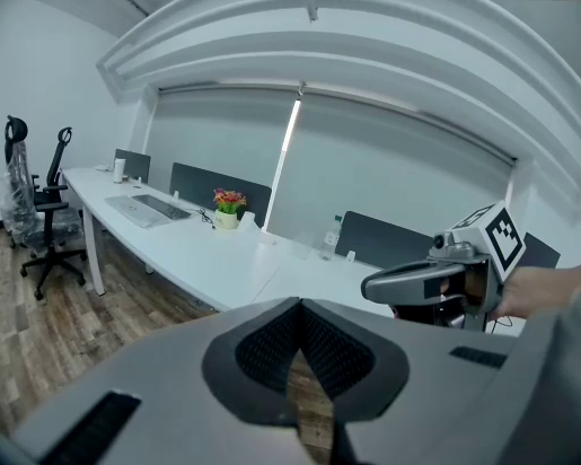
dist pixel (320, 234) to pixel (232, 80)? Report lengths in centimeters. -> approximately 148.2 centimetres
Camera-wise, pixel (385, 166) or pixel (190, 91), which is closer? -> pixel (385, 166)
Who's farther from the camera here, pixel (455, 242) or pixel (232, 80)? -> pixel (232, 80)
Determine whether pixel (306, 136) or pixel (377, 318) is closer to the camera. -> pixel (377, 318)
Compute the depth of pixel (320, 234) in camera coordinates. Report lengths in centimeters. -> approximately 116.6 centimetres
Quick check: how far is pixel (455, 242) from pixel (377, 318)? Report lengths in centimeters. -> approximately 18.2 centimetres
